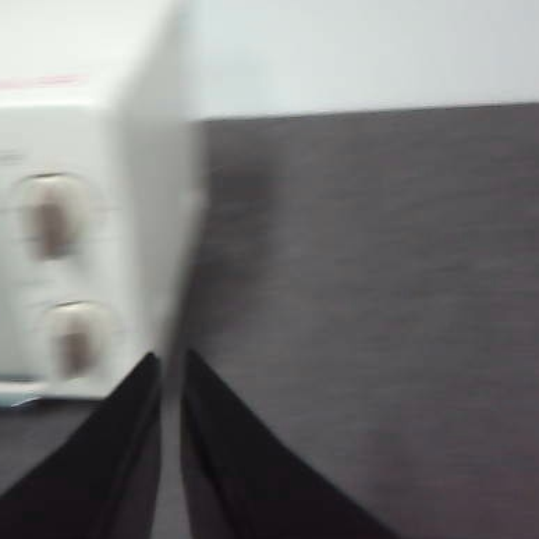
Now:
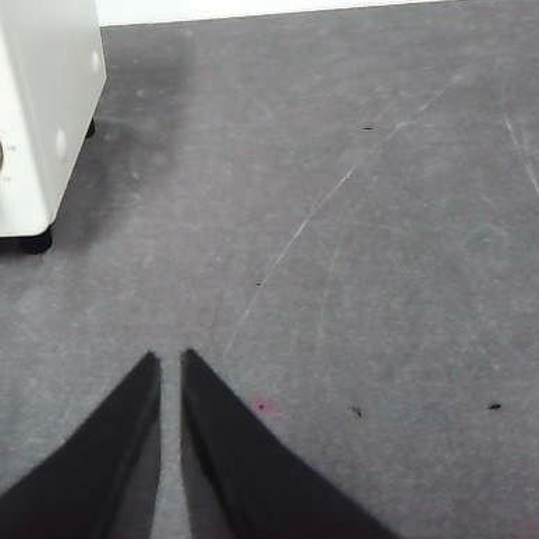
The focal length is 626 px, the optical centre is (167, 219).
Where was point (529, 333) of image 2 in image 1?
out of view
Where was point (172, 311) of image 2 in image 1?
hidden
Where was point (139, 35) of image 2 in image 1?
[226, 133]
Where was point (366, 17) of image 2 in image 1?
[453, 120]
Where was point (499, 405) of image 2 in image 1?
out of view
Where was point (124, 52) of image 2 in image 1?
[215, 154]
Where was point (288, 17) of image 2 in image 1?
[373, 116]
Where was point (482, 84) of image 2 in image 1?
out of view
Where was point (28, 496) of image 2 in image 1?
on the gripper
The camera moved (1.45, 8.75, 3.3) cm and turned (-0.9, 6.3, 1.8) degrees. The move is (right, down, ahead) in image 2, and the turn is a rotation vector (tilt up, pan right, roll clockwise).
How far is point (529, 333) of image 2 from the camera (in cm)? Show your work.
In image 1: out of view, so can't triangulate
Depth by eye ≈ 27.3 cm
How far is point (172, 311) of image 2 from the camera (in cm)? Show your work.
In image 1: hidden, so can't triangulate
Depth by eye ≈ 30.3 cm
